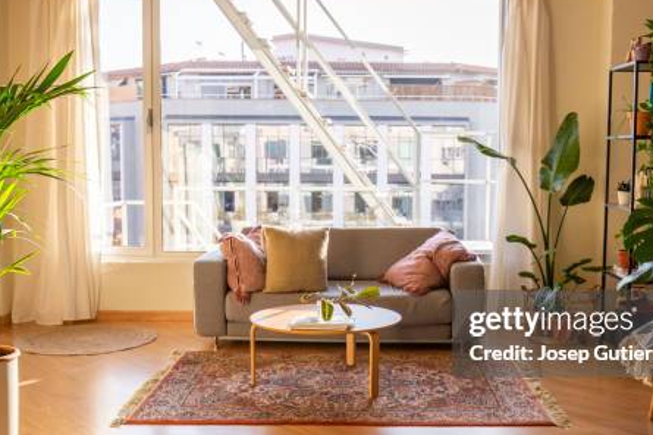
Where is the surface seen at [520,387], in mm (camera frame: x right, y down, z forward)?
(1035, 906, 4561)

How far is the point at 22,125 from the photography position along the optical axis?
251 inches

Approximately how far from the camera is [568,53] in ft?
20.0

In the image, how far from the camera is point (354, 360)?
505 cm

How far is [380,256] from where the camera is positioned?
593 cm

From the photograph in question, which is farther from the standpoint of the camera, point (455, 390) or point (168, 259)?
point (168, 259)

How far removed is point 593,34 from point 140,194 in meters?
3.51

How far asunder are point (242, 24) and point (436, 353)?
276 cm

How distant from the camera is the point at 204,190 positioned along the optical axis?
656 centimetres

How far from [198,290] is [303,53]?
2.01 meters

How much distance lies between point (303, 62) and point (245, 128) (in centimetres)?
65

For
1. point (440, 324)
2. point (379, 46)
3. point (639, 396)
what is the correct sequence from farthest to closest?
point (379, 46) > point (440, 324) > point (639, 396)

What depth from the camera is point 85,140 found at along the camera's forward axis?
624 centimetres

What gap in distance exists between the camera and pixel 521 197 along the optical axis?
240 inches

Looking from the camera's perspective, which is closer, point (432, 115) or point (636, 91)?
point (636, 91)

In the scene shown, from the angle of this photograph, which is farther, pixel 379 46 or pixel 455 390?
pixel 379 46

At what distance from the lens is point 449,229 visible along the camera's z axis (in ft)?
21.3

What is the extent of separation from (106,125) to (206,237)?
1.09 meters

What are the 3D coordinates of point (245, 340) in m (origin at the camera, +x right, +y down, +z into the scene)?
(-0.52, 0.79, 5.62)

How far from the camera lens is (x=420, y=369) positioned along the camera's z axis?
16.1 ft

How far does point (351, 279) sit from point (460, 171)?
125 centimetres

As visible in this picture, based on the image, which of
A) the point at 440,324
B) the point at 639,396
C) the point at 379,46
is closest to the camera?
the point at 639,396

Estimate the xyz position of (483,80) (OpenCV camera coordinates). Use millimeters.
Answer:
(1162, -1016, 6371)
